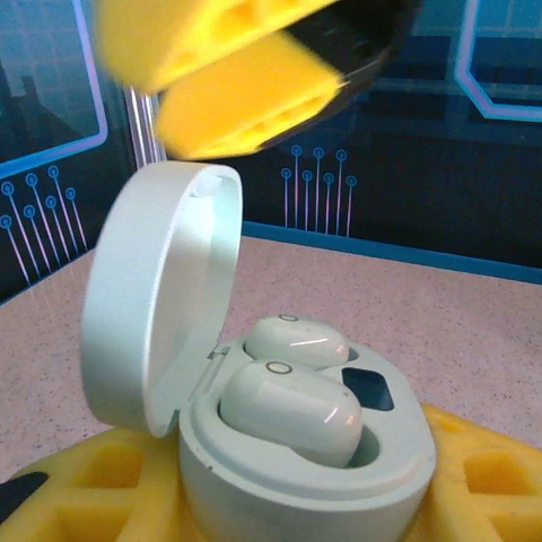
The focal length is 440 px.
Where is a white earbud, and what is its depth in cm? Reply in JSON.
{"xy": [280, 403], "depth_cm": 5.9}
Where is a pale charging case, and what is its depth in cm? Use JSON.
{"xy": [157, 372], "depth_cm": 6.7}
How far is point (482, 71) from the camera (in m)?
0.554
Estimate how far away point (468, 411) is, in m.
0.400
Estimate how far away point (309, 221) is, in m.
0.745
